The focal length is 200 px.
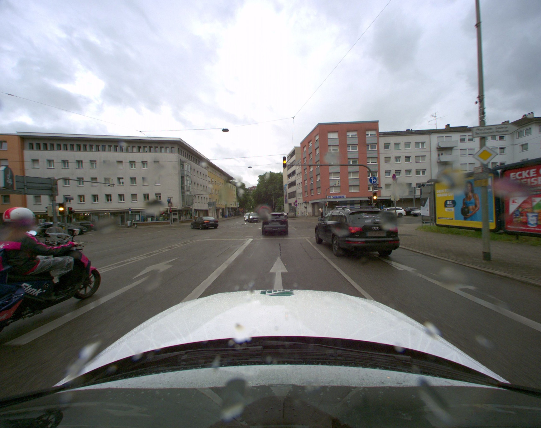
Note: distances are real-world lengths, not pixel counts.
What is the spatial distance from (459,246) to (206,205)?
51034 millimetres

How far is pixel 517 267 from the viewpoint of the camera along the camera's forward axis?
5149 mm

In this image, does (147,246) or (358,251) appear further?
(147,246)

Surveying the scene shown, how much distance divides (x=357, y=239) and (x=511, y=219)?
775cm

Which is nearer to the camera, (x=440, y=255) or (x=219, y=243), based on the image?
(x=440, y=255)

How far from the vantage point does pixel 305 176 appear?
50304mm

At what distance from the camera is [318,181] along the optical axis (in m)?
42.6

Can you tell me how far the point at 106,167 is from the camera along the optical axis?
35.8 m

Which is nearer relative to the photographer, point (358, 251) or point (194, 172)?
point (358, 251)

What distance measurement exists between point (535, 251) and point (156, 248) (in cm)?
1447

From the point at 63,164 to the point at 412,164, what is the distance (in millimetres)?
64540

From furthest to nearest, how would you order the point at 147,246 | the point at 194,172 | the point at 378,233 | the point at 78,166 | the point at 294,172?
the point at 294,172
the point at 194,172
the point at 78,166
the point at 147,246
the point at 378,233

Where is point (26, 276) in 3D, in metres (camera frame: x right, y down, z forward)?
(-3.34, 0.85, 2.73)

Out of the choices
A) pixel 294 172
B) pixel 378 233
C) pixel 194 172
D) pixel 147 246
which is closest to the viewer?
pixel 378 233

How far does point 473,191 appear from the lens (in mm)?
10036

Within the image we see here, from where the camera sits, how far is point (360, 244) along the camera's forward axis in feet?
18.2

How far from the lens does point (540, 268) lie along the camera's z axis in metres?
4.96

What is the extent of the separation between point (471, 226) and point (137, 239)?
20.9 meters

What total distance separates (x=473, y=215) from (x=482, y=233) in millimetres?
955

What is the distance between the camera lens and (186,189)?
39820 millimetres

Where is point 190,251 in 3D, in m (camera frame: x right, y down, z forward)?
(-3.48, 1.60, 8.44)

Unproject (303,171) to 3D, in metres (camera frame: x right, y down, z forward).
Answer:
(7.56, -10.27, 51.47)

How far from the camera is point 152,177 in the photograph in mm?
36935
